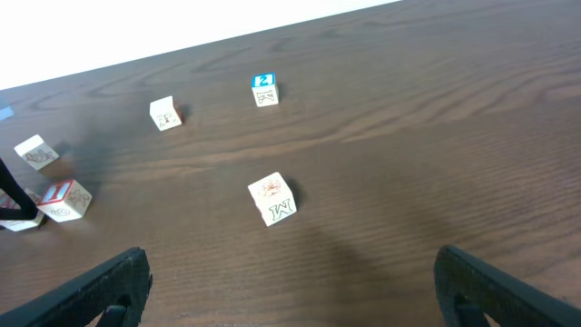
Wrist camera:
Q: An arrow in the image starts at the white cube located at (265, 90) and ends at the white block located at (33, 150). Ignoring vertical movement, which way does it point, right or left?
A: Left
Q: Which direction, right or left, would you tug the white block located at (33, 150) to get it nearer the middle of the image?
A: Right
